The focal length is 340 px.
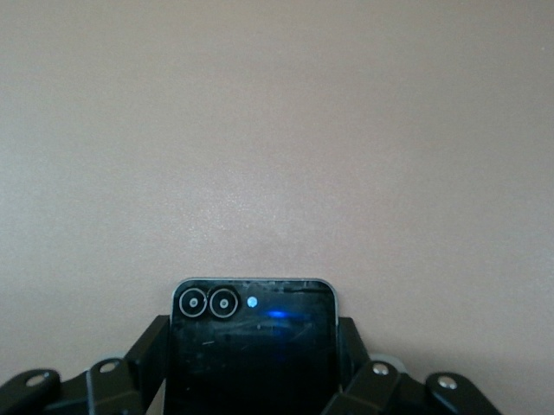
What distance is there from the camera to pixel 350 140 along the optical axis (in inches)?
7.05

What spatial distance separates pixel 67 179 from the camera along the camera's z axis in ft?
0.61

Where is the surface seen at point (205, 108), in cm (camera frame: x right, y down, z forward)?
(-4.2, -5.7, 19.1)

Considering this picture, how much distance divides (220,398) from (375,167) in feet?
0.43

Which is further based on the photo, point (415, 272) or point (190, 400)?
point (415, 272)

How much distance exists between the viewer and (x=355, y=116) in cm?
18.3

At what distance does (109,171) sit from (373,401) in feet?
0.56

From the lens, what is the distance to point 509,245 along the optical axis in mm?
159

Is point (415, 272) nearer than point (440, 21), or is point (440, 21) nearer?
point (415, 272)

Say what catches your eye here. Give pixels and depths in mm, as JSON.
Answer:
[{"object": "black folded phone", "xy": [252, 342], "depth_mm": 144}]

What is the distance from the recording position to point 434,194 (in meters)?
0.17

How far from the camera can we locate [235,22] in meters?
0.20

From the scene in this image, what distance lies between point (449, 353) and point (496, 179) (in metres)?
0.09

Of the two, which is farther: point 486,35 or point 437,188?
point 486,35

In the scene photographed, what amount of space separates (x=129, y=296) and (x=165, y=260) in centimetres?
2.5

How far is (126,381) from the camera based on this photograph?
104 millimetres

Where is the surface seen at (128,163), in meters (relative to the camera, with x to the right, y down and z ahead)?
(-0.084, -0.025, 0.186)

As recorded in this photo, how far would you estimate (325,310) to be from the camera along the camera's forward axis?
147mm
